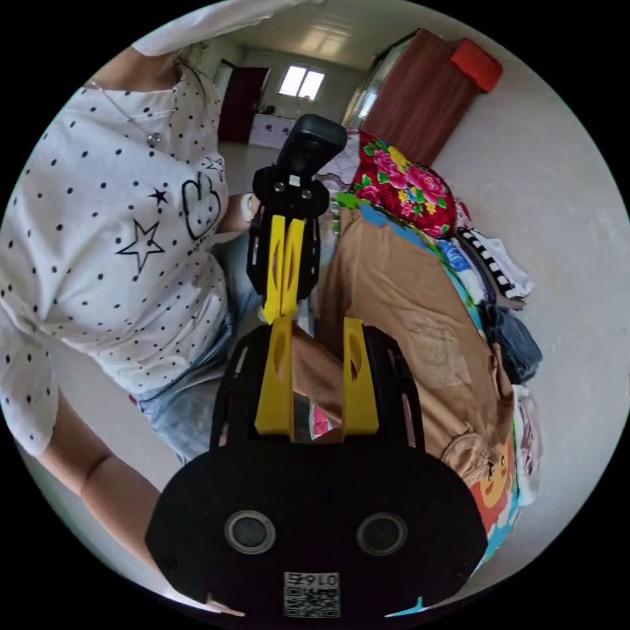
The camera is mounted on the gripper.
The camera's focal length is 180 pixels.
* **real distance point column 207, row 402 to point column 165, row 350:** 14.0 cm.
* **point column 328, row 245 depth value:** 51.0 cm.
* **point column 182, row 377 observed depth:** 31.8 cm.
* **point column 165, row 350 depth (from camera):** 24.5 cm.
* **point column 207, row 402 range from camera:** 31.6 cm.
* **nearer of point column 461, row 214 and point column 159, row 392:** Point column 159, row 392.
